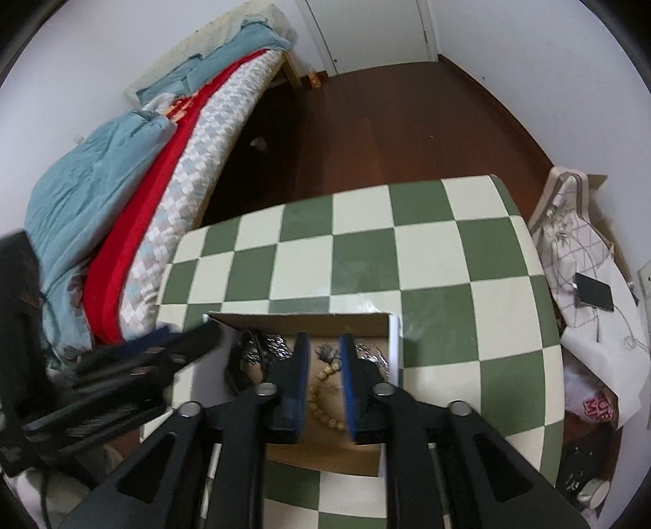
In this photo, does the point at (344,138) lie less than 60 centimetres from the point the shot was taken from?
no
